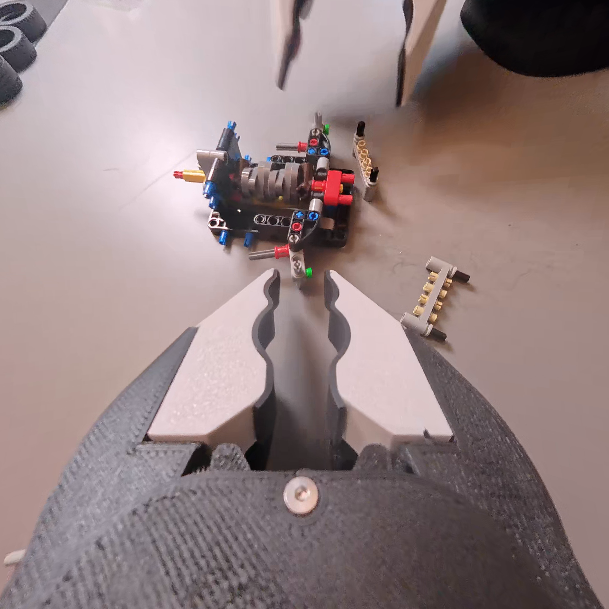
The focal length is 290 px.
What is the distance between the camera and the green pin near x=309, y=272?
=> 158 millimeters or so.
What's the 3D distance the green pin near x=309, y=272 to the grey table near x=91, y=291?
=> Roughly 133 millimeters in a straight line.
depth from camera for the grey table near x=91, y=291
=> I'd estimate 173 millimeters.
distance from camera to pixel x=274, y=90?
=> 234 millimeters.
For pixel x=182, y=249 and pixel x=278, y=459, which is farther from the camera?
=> Pixel x=182, y=249 sits farther back.
